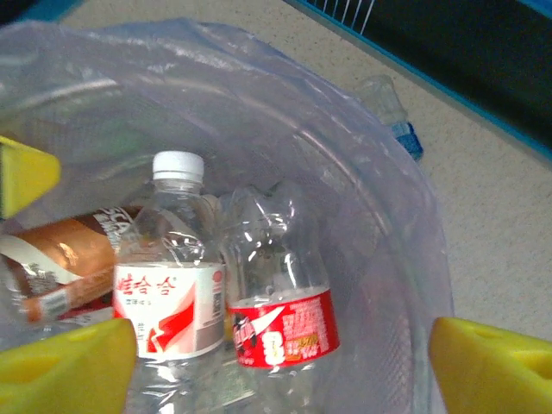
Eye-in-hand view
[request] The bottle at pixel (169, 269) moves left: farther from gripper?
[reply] Yes
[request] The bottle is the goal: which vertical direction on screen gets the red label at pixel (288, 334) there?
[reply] Up
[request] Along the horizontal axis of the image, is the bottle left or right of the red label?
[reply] Left
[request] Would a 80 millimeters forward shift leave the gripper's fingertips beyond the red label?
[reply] Yes
